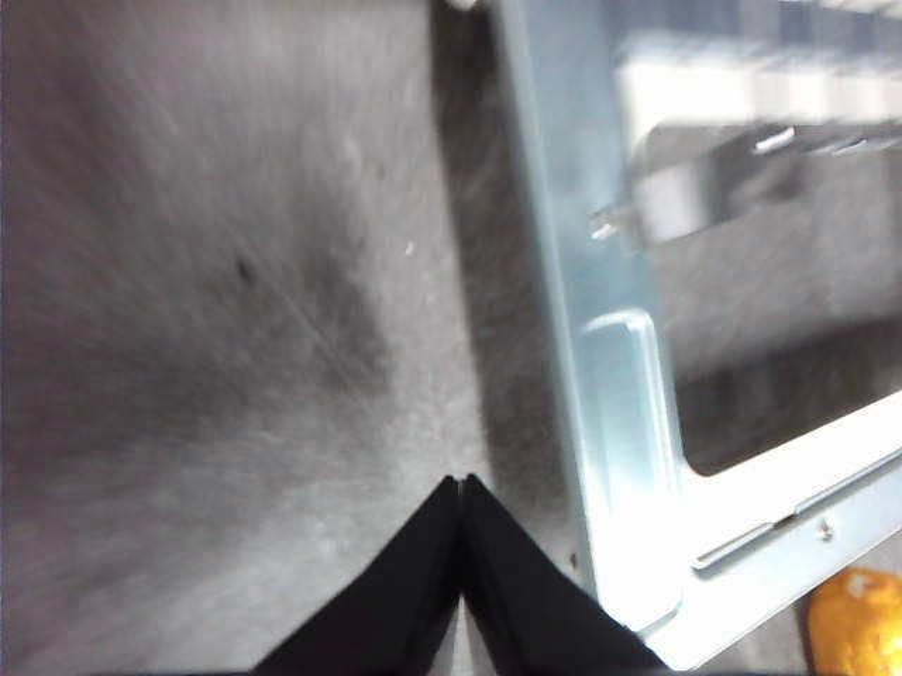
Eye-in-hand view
How far ahead of the fingertips, along the gripper's axis, is the orange-yellow vegetable at (x=857, y=620) (centimeters)?
About 7.5 centimeters.
Measure the sideways offset of the orange-yellow vegetable at (x=857, y=620) from the jaws. Use centimeters.
Right by 14.1 centimeters.
